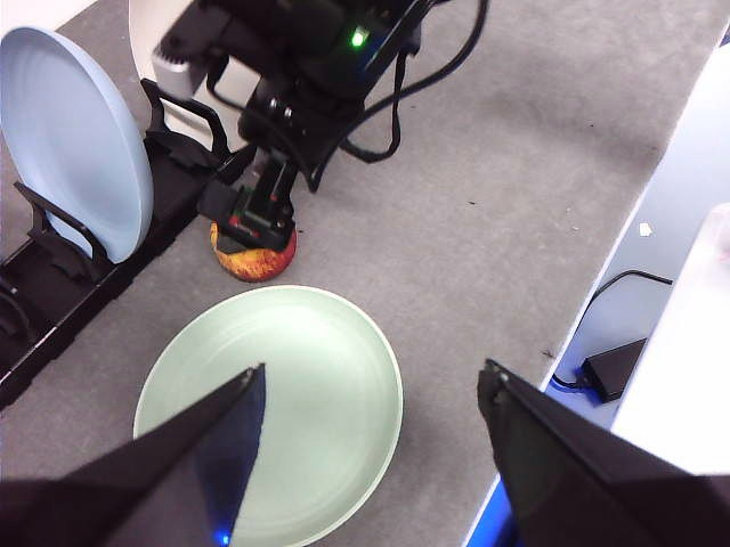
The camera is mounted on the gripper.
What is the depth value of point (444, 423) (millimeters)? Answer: 387 millimeters
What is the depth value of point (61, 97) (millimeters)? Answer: 446 millimeters
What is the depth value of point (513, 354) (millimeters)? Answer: 408 millimeters
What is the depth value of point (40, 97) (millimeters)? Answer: 455 millimeters
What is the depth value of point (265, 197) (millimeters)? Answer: 382 millimeters
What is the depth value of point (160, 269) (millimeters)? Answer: 488 millimeters
